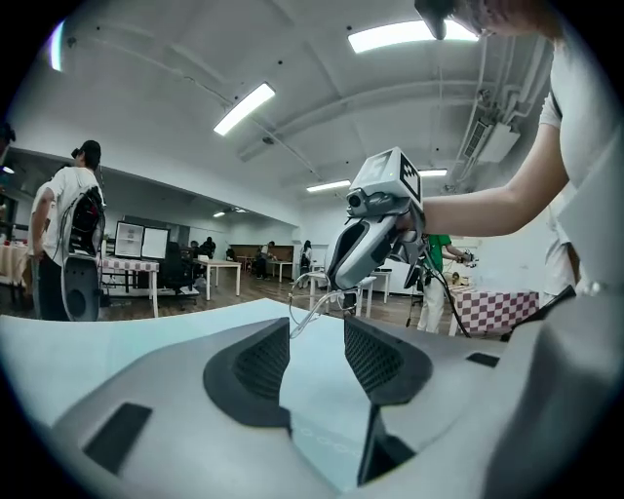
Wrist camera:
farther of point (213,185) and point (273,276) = point (273,276)
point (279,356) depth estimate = 0.06 m
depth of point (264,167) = 3.52 m
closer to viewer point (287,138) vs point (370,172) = point (370,172)
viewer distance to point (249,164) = 3.25 m
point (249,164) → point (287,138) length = 1.32 m
